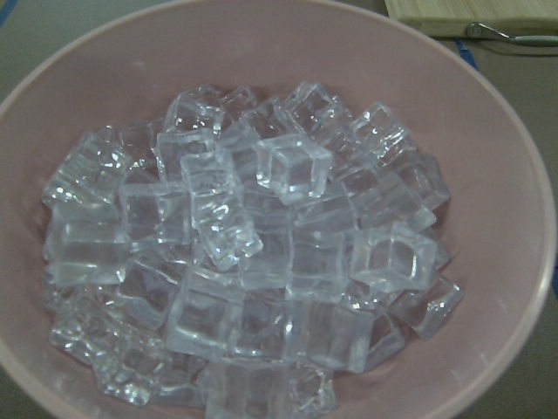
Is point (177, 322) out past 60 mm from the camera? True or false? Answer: True
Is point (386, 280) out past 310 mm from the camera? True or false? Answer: False
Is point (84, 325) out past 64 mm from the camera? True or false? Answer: True
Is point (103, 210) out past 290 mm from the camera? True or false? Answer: False
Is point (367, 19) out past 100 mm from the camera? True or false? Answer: True
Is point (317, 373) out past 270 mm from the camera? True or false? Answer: False
